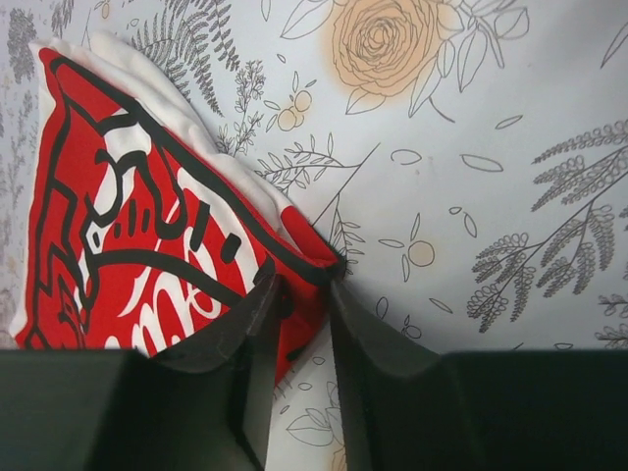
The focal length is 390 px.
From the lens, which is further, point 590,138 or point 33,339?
point 33,339

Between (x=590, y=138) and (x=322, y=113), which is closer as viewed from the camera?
(x=590, y=138)

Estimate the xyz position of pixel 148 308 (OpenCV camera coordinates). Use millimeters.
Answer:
(-74, 33, 180)

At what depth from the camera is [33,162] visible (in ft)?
1.02

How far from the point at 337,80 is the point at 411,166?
0.04 m

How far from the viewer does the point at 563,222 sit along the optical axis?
0.352 ft

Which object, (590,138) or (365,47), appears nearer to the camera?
(590,138)

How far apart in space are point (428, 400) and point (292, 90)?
0.460 ft

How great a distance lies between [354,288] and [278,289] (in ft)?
0.11

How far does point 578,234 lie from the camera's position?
4.16 inches

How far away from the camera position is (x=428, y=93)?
12.5 centimetres

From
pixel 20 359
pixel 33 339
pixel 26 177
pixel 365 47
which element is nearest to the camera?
pixel 20 359

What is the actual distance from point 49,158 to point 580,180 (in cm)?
27.1

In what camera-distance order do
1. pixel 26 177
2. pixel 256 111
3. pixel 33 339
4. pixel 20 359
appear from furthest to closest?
pixel 26 177
pixel 33 339
pixel 256 111
pixel 20 359

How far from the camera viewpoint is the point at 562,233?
0.11 meters

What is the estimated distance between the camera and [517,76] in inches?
4.34

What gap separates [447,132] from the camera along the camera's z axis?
0.12 m

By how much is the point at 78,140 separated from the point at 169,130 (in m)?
0.08

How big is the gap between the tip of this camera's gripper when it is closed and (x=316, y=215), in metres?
0.03

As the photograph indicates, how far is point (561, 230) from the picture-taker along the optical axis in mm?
108

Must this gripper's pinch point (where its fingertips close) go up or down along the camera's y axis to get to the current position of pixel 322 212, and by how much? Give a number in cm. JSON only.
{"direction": "up", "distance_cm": 2.9}

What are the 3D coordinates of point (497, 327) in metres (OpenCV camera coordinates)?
(0.060, 0.028, 0.120)

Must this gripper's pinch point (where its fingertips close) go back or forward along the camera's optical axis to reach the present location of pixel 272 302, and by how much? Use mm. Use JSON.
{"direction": "back", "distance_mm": 31}

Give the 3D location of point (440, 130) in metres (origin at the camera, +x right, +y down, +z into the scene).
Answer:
(0.043, -0.035, 0.124)

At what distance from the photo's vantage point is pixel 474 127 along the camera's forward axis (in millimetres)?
118

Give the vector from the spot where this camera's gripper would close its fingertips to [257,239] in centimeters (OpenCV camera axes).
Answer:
(-1.7, -1.8, -0.6)

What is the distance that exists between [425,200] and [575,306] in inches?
2.09
